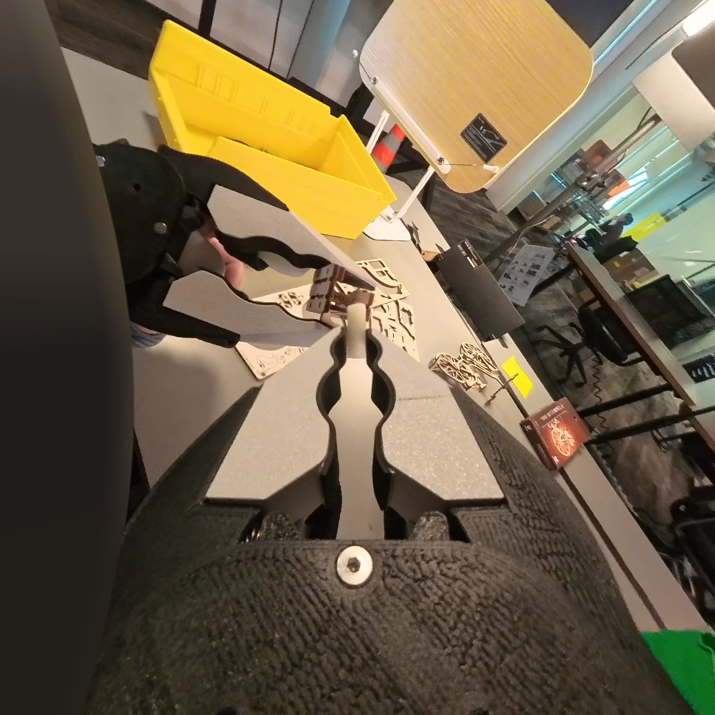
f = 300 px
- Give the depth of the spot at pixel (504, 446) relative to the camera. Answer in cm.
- That's 7.6 centimetres.
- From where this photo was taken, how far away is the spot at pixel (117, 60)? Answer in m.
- Depth: 1.486 metres.
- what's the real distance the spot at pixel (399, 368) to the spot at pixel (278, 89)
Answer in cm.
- Best guess: 56.2 centimetres.
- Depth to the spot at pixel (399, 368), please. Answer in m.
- Approximately 0.105 metres.
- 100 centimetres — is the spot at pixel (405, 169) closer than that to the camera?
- no
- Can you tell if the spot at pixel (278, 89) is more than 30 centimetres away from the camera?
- yes
